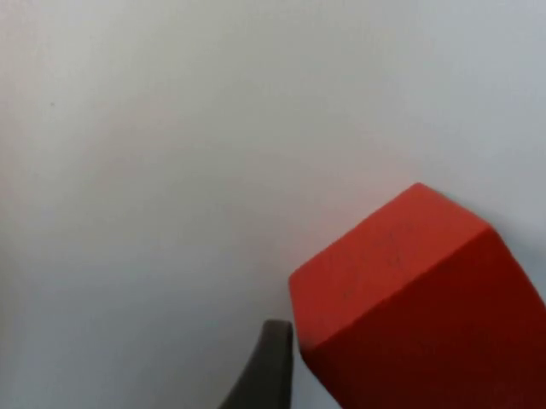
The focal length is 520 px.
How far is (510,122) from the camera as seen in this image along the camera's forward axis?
15.1cm

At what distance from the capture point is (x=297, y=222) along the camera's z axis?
157mm

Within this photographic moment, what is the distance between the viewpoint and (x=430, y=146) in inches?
5.99

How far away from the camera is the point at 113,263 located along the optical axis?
0.159m

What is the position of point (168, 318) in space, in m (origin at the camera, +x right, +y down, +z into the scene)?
(-0.032, 0.031, 0.163)

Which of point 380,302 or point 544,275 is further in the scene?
point 544,275

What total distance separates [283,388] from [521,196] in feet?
0.347

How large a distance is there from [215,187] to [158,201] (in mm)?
17

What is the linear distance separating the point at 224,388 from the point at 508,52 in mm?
132

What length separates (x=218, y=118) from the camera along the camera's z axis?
0.149 m

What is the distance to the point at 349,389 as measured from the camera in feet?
0.381

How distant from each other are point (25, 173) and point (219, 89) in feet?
0.202

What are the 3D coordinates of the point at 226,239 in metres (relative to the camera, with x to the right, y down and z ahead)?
(-0.014, 0.006, 0.158)

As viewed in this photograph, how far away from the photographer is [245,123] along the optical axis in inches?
5.90

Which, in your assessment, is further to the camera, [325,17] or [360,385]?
[325,17]

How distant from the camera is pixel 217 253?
0.159 meters

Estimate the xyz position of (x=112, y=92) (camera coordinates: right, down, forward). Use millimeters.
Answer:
(-45, -36, 147)

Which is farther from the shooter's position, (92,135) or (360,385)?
(92,135)

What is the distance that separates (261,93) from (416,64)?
4.4 cm

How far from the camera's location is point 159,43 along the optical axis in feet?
0.474
